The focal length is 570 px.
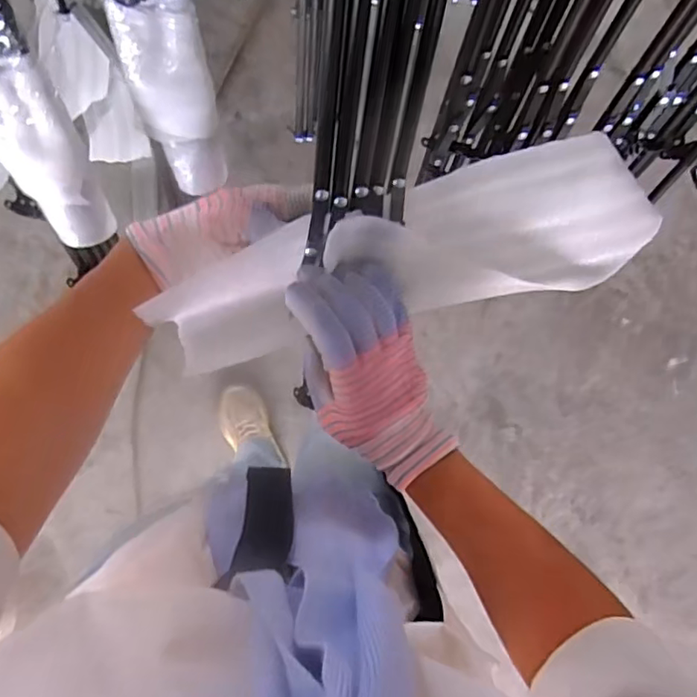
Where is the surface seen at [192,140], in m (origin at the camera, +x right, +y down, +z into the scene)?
(-0.123, -0.164, 0.453)

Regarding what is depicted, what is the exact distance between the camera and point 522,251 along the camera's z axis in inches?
16.63

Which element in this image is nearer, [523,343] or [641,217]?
[641,217]

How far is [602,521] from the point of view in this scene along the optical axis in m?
1.28

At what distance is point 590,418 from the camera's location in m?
1.30

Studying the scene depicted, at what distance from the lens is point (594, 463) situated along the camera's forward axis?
1.26 meters

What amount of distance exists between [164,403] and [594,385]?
974 millimetres

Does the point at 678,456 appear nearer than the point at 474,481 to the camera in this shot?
No

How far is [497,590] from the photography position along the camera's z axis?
0.35 meters

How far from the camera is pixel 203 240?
36.4 cm

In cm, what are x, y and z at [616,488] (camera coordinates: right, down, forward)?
(60.0, 31.5, 128.8)

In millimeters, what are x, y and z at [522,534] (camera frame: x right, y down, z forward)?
(105, 112, 347)

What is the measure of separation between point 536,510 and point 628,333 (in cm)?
46.1

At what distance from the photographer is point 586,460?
4.119 ft

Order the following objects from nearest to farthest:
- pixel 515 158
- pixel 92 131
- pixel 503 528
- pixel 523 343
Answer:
pixel 503 528 < pixel 515 158 < pixel 92 131 < pixel 523 343

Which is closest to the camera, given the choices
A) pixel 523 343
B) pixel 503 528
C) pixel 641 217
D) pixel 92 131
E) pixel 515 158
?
pixel 503 528

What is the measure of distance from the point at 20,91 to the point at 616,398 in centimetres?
128.8

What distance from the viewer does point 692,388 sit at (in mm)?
1365

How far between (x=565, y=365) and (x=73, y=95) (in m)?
1.17

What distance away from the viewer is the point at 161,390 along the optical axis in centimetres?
126.1

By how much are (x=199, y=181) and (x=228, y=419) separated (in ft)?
2.55

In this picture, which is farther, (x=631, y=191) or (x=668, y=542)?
(x=668, y=542)

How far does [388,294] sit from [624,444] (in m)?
1.11
